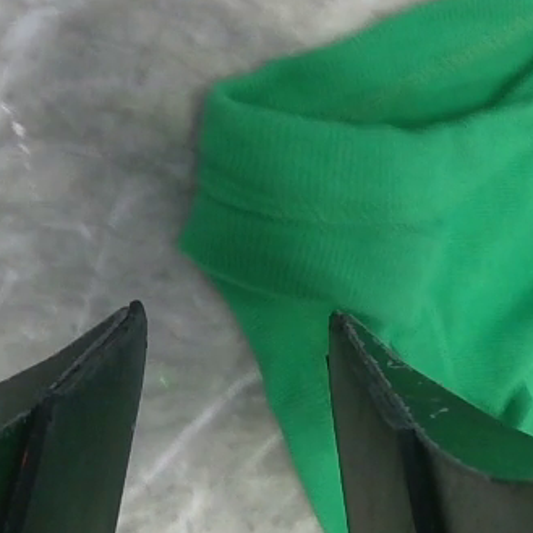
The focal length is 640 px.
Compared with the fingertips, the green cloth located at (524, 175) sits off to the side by 3.6 inches to the right.
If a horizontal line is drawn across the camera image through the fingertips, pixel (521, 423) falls below it.
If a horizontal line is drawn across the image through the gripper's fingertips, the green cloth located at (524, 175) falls above it.
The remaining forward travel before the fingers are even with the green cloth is 2.8 inches.
